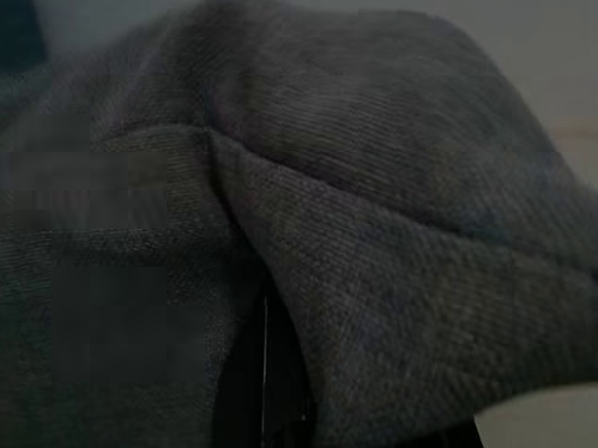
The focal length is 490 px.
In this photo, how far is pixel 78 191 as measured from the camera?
9.3 cm

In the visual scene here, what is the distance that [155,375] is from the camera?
0.329 feet

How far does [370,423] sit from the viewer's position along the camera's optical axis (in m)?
0.061

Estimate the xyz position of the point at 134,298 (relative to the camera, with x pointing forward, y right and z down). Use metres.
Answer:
(0.097, -0.033, 0.015)

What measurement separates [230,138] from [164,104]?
1.8 cm

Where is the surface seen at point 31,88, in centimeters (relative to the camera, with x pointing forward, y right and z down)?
(10.7, -6.1, -3.1)

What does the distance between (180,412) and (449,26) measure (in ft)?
0.298

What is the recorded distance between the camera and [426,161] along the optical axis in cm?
6.4

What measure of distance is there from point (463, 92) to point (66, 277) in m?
0.079

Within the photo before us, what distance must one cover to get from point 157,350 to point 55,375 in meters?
0.022

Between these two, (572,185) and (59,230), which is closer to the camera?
(572,185)

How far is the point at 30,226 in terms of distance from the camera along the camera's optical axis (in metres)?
0.093

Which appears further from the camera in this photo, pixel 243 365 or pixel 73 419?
pixel 73 419

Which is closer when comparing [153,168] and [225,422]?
[225,422]

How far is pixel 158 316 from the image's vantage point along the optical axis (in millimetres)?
98

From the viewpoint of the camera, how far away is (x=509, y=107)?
7.3 cm

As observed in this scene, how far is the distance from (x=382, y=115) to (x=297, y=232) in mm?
20

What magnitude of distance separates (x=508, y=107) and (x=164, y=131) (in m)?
0.060

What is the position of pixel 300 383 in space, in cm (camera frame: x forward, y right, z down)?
(6.9, 0.0, 2.2)

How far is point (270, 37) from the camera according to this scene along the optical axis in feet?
0.283

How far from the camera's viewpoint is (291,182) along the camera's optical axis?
7.2cm
